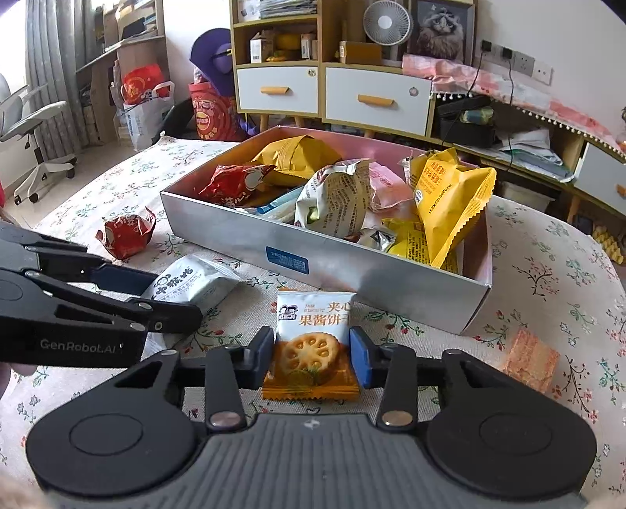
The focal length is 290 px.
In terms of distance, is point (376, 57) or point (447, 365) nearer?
point (447, 365)

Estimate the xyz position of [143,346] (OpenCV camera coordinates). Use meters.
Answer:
(-0.071, 0.034, 0.106)

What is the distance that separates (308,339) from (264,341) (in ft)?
0.085

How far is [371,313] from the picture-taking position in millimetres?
185

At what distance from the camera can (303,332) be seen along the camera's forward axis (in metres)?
0.140

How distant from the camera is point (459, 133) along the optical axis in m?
0.786

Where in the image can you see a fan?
(387, 19)

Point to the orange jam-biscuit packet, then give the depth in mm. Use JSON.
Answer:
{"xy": [310, 345], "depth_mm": 136}

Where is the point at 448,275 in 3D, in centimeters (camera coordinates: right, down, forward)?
(7.4, 0.5, 14.6)

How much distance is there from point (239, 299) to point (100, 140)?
2.453 meters

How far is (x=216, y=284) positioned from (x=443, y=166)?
0.584 ft

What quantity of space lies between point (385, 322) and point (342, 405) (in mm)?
67

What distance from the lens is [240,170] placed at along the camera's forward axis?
9.42 inches

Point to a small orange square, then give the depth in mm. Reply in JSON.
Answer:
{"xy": [529, 360], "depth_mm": 129}

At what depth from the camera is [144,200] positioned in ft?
1.038

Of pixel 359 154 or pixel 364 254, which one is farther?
pixel 359 154

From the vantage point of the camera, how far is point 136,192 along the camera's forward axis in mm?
336

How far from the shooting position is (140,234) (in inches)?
9.04

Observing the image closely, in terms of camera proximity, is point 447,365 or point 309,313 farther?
point 309,313

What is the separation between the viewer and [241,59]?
960 millimetres
